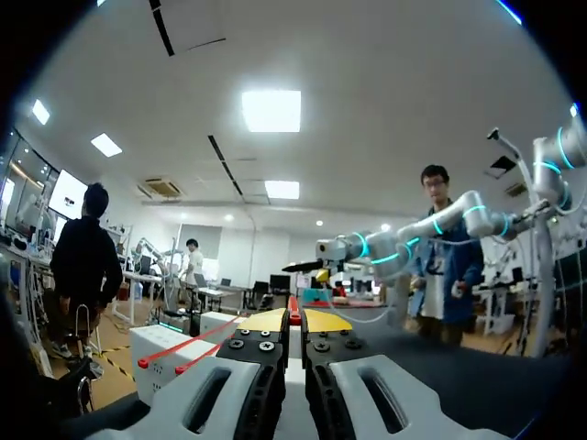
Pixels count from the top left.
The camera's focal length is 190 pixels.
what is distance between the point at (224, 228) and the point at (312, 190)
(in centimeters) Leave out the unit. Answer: 323
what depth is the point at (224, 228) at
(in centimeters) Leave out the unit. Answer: 549
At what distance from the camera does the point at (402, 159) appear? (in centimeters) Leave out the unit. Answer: 240
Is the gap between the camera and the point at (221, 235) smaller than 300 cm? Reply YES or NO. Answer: NO
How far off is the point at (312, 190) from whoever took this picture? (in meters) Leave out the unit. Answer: 3.52
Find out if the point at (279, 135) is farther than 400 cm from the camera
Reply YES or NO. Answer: NO
